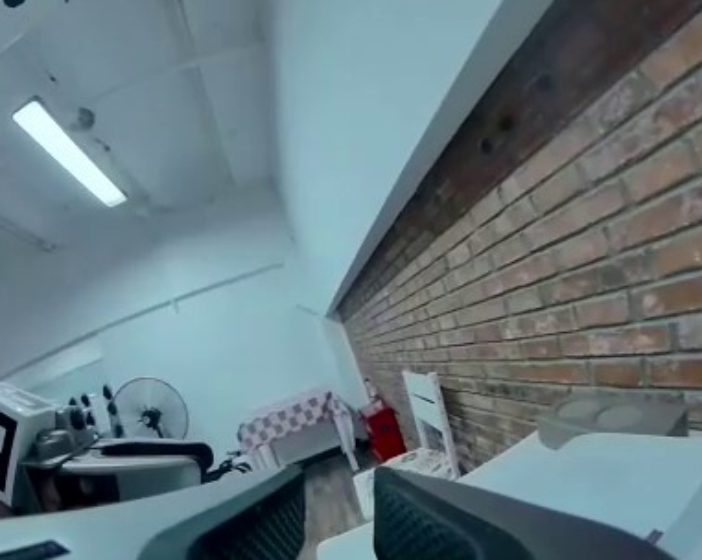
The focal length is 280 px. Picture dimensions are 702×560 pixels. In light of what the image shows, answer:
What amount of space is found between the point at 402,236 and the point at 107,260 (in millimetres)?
3335

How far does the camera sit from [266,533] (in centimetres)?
5.6

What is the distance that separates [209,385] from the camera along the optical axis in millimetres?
2499

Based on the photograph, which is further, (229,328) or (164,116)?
(229,328)

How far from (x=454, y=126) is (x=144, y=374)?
327.7 cm

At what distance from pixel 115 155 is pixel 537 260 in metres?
3.02

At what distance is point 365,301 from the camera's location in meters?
1.81

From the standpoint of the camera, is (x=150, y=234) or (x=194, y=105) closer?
(x=194, y=105)

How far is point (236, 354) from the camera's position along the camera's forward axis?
2646mm

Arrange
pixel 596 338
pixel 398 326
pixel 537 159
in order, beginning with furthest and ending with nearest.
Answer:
pixel 398 326, pixel 537 159, pixel 596 338

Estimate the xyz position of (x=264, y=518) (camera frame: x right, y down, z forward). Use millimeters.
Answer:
(-25, 66, 58)

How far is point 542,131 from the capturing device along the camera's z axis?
449 mm

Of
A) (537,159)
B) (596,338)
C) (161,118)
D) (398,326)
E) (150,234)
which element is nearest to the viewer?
(596,338)

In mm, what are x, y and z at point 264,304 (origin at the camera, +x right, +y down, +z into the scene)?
(-912, 245, 2842)

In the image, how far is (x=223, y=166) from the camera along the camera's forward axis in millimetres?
2783

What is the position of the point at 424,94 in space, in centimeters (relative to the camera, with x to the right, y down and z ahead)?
(14.7, -37.8, 52.3)

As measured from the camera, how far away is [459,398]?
3.174 feet

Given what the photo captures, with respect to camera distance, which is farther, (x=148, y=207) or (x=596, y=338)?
(x=148, y=207)

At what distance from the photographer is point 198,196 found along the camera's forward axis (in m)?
3.00

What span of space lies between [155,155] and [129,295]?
149.5 cm

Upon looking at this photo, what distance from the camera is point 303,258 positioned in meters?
2.83

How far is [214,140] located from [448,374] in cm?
276.2

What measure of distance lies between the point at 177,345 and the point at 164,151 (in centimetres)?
190.2
